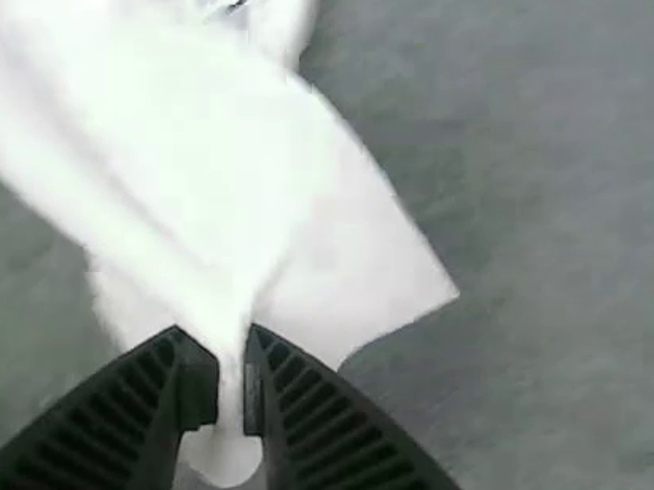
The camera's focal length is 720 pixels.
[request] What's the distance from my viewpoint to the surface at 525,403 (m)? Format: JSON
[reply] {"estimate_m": 0.338}
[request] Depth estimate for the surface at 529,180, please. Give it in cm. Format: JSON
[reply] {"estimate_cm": 33.3}
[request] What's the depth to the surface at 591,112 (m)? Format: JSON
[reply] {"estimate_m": 0.345}
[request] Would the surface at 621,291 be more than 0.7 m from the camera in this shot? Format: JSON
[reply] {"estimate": false}
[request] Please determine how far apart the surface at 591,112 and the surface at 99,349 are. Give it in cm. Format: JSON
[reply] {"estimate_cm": 24.5}
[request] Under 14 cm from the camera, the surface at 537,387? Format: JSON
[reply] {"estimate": false}
